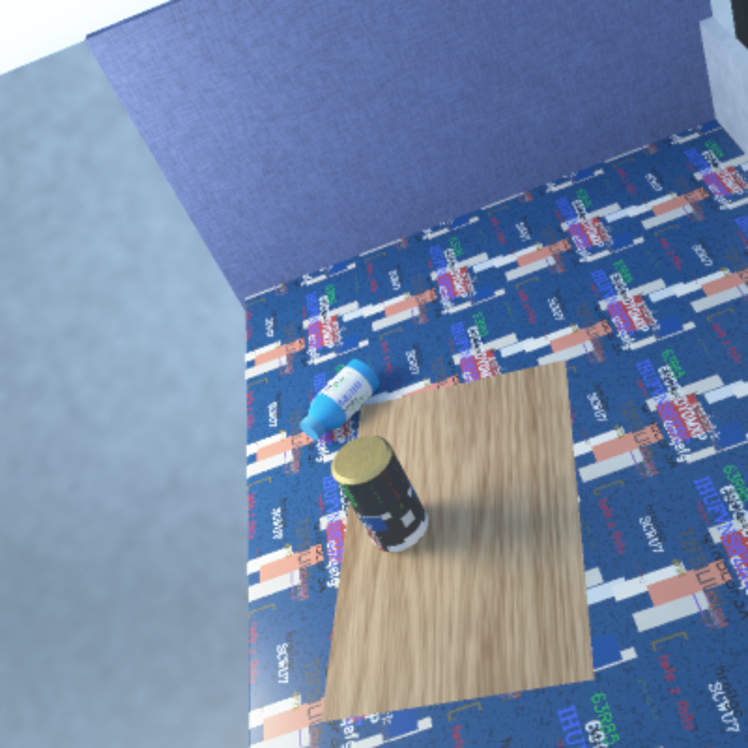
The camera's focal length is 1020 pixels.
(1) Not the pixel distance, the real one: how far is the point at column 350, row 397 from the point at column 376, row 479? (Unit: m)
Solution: about 0.256 meters
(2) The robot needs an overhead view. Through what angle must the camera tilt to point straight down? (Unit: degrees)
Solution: about 53°
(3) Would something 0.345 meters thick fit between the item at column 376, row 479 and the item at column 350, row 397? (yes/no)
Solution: no
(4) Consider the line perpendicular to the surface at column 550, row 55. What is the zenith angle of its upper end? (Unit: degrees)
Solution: about 90°
